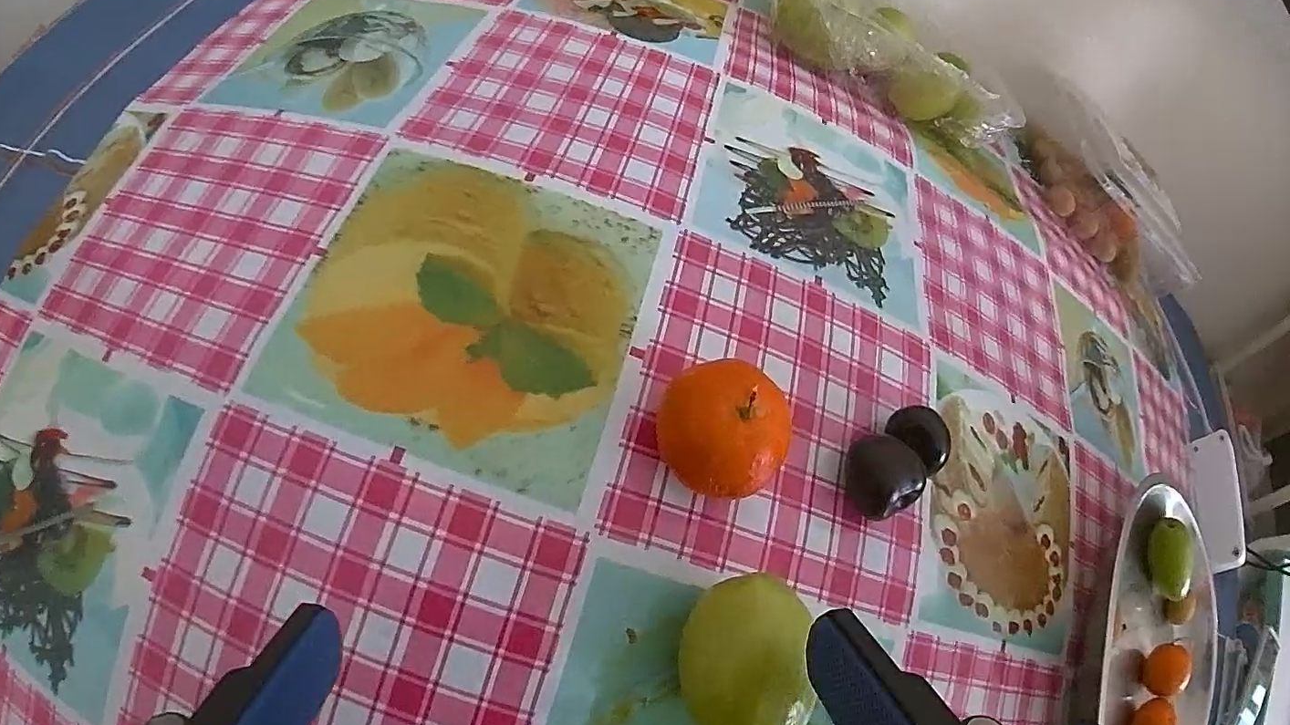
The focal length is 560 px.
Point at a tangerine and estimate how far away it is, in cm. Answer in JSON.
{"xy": [724, 421], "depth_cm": 14.3}
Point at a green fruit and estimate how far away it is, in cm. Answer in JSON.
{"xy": [750, 697], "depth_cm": 12.1}
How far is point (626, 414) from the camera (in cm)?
17.4
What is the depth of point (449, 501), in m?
0.16
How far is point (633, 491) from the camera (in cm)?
16.6
